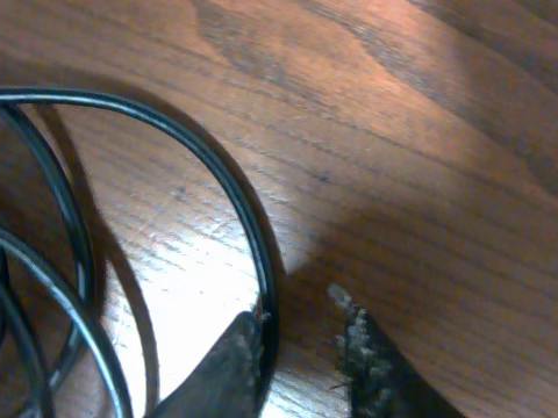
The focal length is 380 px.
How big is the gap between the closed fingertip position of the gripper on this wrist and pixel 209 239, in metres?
0.035

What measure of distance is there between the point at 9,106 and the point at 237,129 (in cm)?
6.3

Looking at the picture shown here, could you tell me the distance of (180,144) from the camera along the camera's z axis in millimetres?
103

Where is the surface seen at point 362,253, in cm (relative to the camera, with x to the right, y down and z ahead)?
(2.1, 1.1, 9.6)

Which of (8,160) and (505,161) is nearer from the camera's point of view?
(505,161)

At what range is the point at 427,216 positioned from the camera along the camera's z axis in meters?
0.093

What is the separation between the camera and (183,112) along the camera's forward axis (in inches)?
4.02

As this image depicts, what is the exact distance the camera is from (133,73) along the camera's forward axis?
0.104m

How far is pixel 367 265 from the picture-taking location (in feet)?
0.315

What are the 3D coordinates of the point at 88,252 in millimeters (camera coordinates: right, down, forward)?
(-52, 12, 106)

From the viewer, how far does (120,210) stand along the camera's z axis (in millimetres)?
106

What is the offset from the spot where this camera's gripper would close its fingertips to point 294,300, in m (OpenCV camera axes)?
(0.001, -0.010, 0.005)

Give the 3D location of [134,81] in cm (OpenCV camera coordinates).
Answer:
(-3.9, -3.5, 10.4)

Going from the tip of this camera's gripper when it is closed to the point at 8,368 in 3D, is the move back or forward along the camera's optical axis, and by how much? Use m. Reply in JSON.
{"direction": "forward", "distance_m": 0.019}

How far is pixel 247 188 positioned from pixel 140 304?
45 mm

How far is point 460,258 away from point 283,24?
0.075 metres

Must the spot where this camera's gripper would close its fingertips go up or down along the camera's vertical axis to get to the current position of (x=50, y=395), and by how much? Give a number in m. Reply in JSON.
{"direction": "down", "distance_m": 0.018}

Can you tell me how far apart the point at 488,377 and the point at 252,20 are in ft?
0.360

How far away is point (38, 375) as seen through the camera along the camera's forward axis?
0.105 meters

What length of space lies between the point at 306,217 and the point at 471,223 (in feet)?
0.135

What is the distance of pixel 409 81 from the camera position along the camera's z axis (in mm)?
92

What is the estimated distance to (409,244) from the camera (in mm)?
94

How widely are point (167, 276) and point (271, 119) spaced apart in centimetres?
5.1
